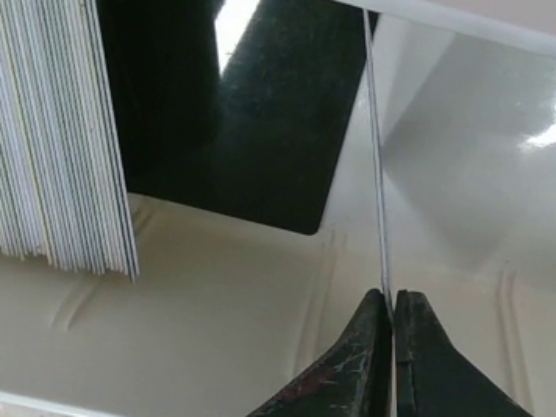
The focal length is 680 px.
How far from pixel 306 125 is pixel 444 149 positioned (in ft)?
0.127

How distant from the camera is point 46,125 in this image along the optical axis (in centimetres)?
15.1

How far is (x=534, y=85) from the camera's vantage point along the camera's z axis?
0.170m

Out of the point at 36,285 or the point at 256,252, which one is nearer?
the point at 36,285

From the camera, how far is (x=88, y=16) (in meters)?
0.137

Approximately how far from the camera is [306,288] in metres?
0.192

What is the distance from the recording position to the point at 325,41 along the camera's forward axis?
17.5 centimetres

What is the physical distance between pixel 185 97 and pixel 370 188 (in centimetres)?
5.7

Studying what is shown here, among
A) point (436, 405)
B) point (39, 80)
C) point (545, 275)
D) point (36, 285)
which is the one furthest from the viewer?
point (545, 275)

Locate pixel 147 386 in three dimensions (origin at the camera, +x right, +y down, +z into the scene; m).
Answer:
(-0.027, 0.038, 0.153)

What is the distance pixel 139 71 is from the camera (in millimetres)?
188

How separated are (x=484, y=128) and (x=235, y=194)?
0.245 ft

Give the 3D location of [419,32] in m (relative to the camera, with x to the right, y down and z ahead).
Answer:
(0.036, -0.045, 0.169)

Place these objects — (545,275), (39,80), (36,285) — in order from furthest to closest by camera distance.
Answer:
(545,275), (36,285), (39,80)

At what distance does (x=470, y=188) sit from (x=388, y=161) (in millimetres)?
25

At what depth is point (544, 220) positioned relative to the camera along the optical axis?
0.190m

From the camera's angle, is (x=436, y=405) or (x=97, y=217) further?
(x=97, y=217)

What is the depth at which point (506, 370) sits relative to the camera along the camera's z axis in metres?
0.183

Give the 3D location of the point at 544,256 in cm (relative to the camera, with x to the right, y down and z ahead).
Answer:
(8.1, 1.5, 19.6)

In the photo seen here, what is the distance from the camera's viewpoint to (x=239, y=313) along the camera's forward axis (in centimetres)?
17.7

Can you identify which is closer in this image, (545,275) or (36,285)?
(36,285)

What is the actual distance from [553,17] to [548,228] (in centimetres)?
10.6

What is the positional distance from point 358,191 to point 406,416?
0.401 ft
